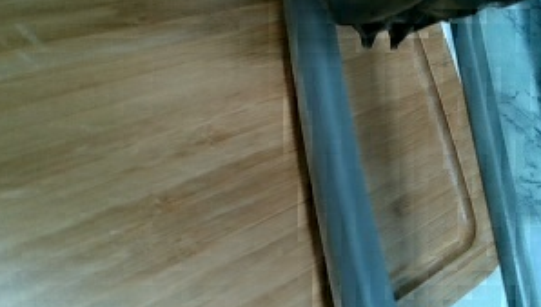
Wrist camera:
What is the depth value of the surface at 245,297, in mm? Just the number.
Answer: 177
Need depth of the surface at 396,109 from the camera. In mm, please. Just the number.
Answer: 227
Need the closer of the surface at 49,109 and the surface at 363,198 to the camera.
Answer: surface at 49,109
